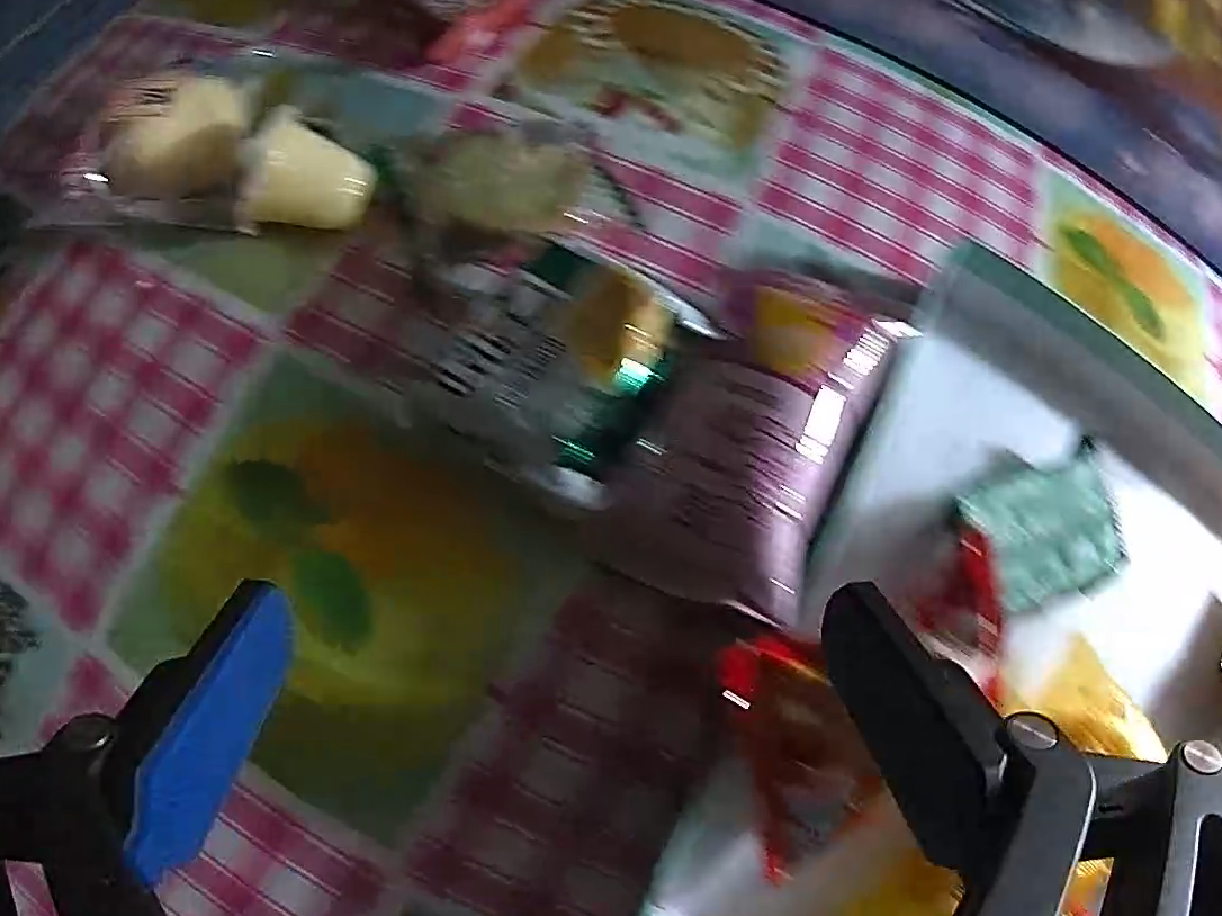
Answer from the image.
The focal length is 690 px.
If you walked around to the far side and faced the camera, would the green packet at column 1052, row 536 be on your right or left relative to the pink packet at column 715, row 505?
(1) left
(2) right
(1)
If the picture were mirrored horizontally, on which side of the pink packet at column 715, row 505 would the green packet at column 1052, row 536 show up, right or left?
(1) left
(2) right
(1)
